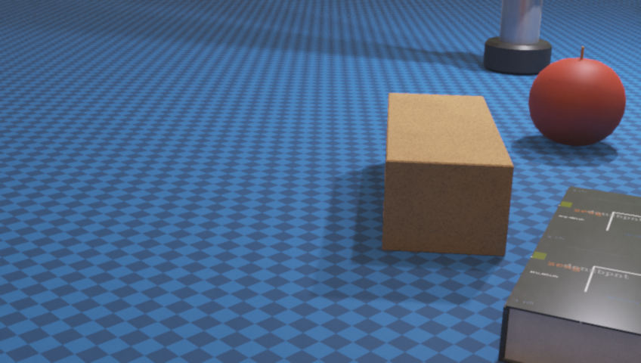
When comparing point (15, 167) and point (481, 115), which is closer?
point (481, 115)

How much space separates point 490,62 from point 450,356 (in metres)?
0.670

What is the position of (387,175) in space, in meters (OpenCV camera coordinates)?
(0.038, -0.004, 0.471)

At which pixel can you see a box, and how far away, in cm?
[445,177], 46.8 cm

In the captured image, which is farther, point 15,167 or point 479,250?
point 15,167

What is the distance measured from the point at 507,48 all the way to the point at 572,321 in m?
0.660

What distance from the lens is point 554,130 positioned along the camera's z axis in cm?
67.9

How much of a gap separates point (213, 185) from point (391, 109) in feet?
0.448

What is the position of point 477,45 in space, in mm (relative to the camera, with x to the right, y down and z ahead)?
(221, -191, 1171)

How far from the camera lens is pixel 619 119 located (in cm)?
67.7

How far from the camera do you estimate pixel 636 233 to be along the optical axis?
0.445 m

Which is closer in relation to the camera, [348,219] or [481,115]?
[348,219]

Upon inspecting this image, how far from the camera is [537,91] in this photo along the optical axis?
2.247 feet

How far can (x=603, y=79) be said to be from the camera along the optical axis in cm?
66.4

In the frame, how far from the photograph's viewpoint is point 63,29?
48.72 inches

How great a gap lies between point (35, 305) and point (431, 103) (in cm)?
31.3

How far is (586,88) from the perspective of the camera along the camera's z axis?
2.162ft

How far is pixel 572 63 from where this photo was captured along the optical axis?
67.7cm
